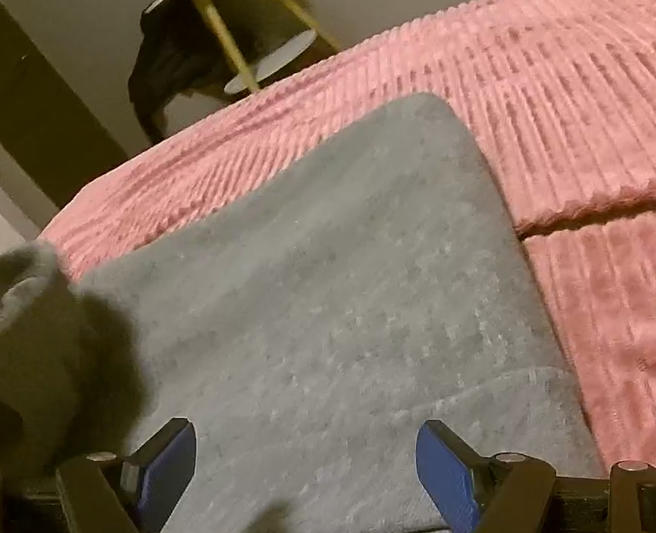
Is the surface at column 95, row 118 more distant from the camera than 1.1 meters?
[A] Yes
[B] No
A
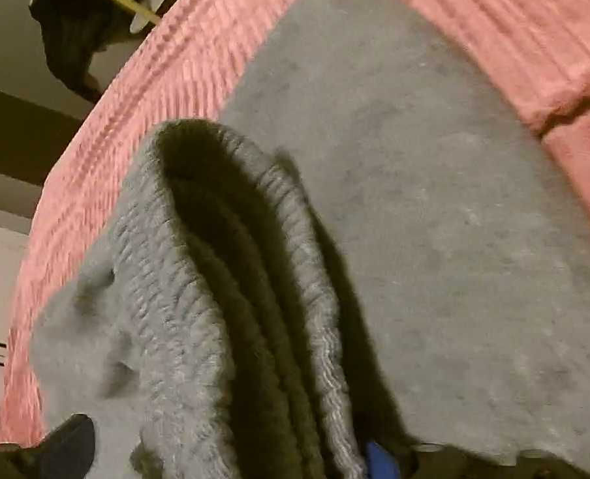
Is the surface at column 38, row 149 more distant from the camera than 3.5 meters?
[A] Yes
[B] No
B
